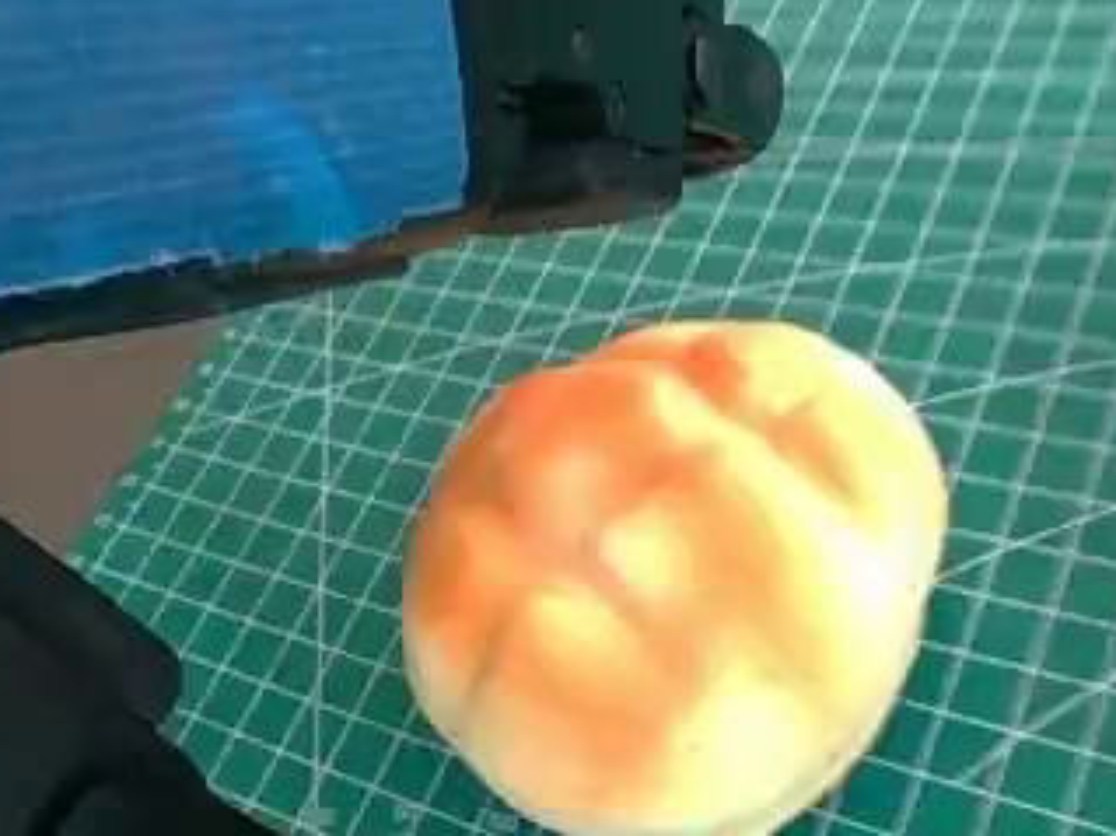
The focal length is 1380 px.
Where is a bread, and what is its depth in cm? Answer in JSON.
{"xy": [669, 585], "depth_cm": 16.7}
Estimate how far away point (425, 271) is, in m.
0.283
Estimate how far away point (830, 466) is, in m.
0.174
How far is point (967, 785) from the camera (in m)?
0.185
